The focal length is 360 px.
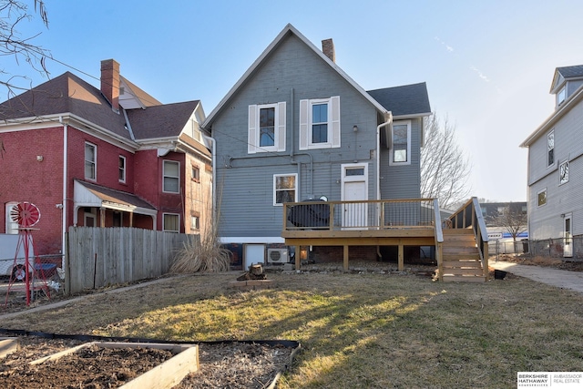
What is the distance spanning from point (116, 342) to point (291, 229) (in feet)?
23.4

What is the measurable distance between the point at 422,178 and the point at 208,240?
18839 millimetres

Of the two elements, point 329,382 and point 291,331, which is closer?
point 329,382

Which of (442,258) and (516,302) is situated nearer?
(516,302)

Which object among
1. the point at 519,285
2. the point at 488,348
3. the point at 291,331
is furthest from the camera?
the point at 519,285

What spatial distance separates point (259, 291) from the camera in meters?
6.64

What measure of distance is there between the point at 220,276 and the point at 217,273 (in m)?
0.82

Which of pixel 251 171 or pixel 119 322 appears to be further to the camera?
pixel 251 171

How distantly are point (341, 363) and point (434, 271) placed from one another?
6.47 m

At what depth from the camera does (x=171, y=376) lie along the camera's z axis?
112 inches

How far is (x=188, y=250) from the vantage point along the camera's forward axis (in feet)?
36.6

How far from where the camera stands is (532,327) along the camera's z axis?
4.32 m

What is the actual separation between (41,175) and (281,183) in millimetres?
8507

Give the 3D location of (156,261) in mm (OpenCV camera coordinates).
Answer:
(-4043, 1987, 10852)

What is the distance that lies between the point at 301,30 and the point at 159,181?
8.78 meters

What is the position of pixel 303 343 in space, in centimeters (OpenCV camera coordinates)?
(13, 160, 390)

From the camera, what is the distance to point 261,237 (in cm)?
1267

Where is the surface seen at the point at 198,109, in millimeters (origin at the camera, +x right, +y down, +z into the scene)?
(-4809, -4364, 18703)

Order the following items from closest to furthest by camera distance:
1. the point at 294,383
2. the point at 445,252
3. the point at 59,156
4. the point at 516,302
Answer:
1. the point at 294,383
2. the point at 516,302
3. the point at 445,252
4. the point at 59,156

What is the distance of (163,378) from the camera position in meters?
2.74

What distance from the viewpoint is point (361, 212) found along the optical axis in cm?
1160

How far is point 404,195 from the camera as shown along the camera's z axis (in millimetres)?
13992

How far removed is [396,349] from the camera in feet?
12.2
